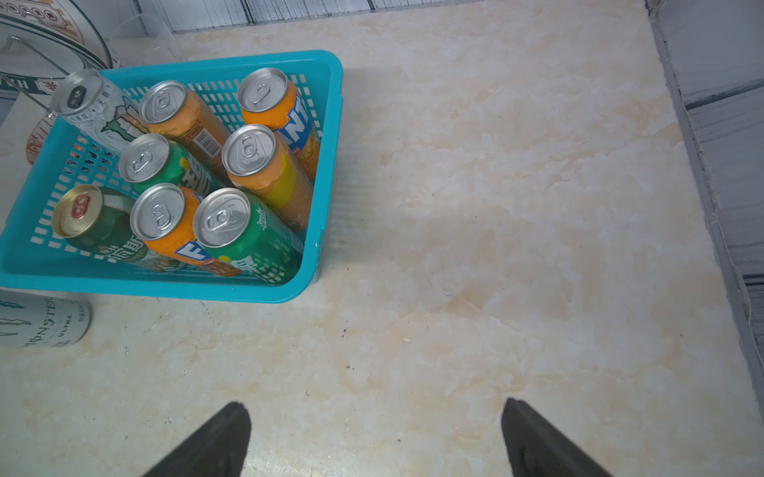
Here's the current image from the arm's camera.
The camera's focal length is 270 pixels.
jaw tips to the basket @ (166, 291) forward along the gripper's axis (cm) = 13.3
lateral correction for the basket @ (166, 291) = left
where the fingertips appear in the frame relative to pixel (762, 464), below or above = above
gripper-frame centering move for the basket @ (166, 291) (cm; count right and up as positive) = [-18.8, -4.6]
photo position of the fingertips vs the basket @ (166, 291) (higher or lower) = lower
